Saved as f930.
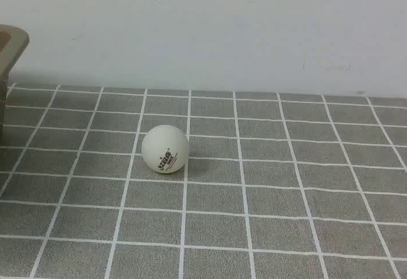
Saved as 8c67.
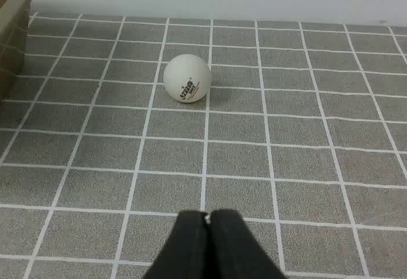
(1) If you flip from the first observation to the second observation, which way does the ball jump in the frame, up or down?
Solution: Up.
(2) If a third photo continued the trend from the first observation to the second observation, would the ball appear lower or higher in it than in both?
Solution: Higher.
